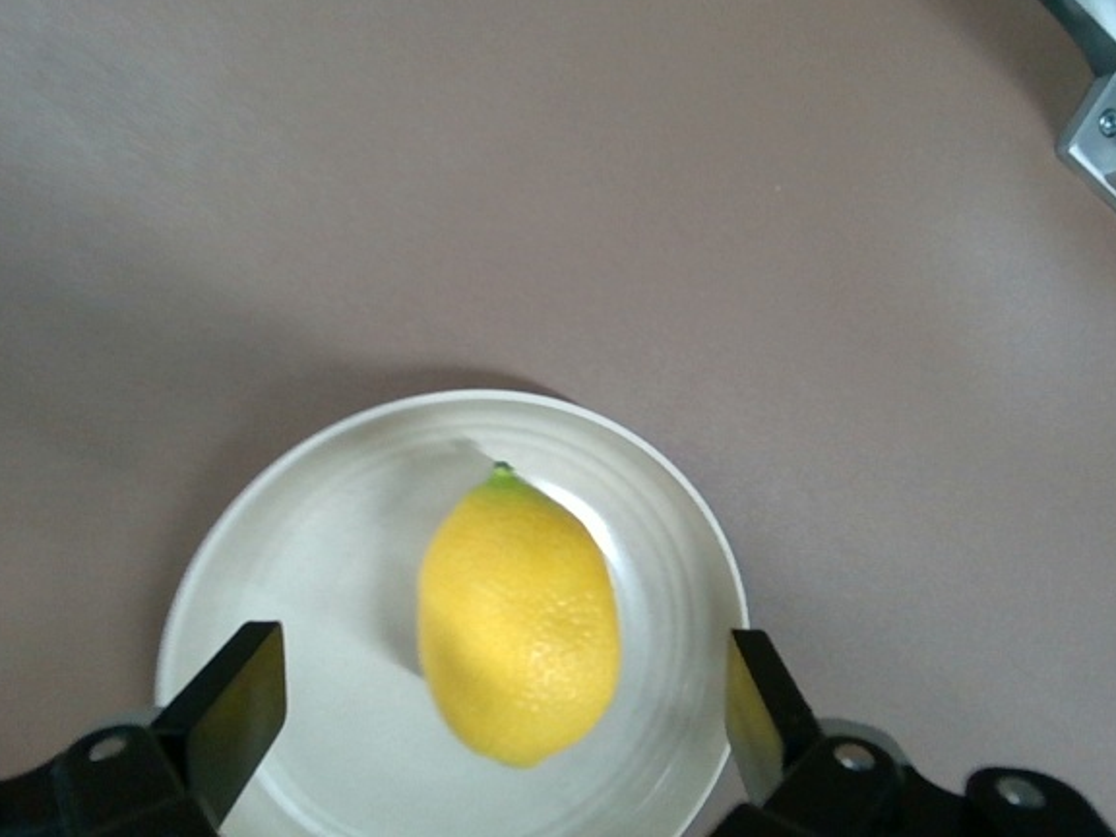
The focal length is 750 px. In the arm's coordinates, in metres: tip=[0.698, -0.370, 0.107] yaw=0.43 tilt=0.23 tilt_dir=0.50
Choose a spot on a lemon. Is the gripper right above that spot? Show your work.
Lemon: at (520, 620)
Going straight down, the gripper lands at: (477, 585)
Offset right in the image ≈ 0.011 m
Offset up in the image ≈ -0.009 m
Image right, in the arm's axes = (cos(yaw), sin(yaw)) = (cos(0.43), sin(0.43)) = (0.909, 0.417)
Image up, in the arm's axes = (-sin(yaw), cos(yaw)) = (-0.417, 0.909)
Move = offset right × image right + offset up × image up = 0.011 × (0.909, 0.417) + (-0.009) × (-0.417, 0.909) = (0.014, -0.004) m
Target = tip + move = (0.698, -0.370) + (0.014, -0.004) = (0.712, -0.374) m
Length of the move = √(0.014² + (-0.004)²) = 0.015 m
Lined up (within 0.02 m)? 0.015 < 0.02, so yes
